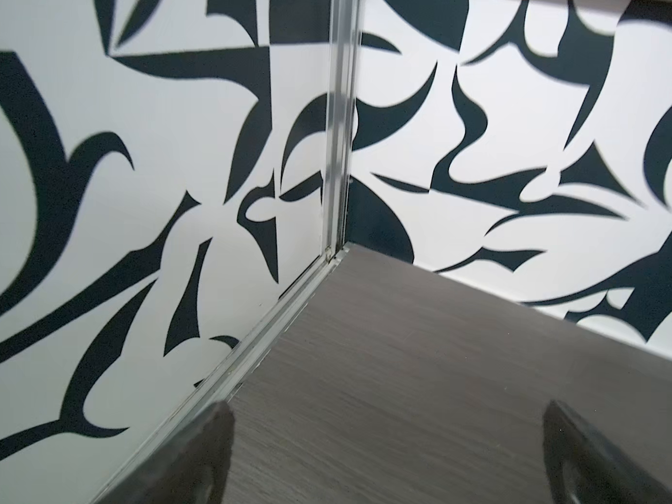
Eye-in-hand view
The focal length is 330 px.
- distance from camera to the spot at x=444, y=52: 0.403 m.
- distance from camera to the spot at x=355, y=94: 0.485 m.
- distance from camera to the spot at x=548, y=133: 0.391 m.
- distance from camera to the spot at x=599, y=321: 0.463 m.
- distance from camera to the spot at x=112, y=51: 0.228 m.
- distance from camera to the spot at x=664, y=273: 0.395 m.
